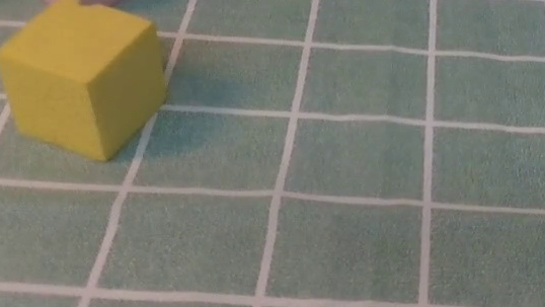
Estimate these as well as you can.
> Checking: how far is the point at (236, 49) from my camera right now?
37.3cm
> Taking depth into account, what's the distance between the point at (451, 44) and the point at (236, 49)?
8.7cm
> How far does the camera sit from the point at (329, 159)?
32.7cm
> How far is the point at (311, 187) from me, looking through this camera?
31.8cm
